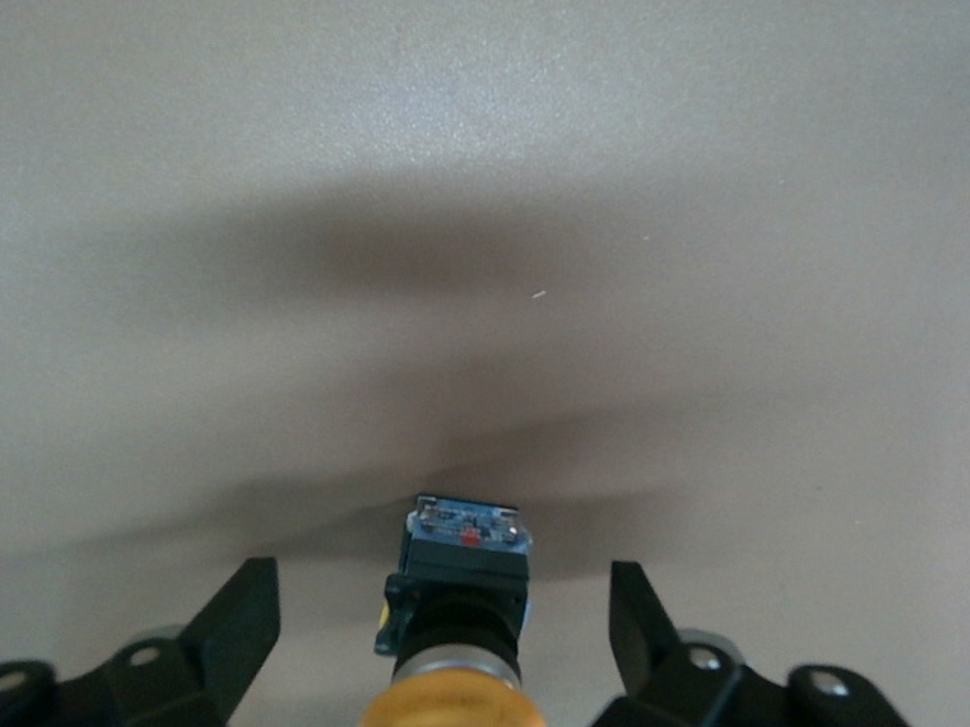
<question>Quick one: fingertip distance to the yellow button at pixel (x=455, y=703)? (Unit: cm) Tell me briefly.</question>
<answer>From the end effector fingertips to the yellow button at pixel (x=455, y=703) it is 5.7 cm.</answer>
